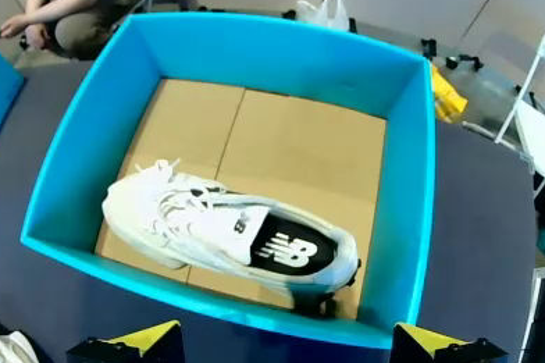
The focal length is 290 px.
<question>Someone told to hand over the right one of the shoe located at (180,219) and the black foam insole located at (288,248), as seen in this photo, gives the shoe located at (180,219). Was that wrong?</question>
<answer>Yes</answer>
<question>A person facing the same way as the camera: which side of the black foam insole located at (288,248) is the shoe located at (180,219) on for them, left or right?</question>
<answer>Left</answer>
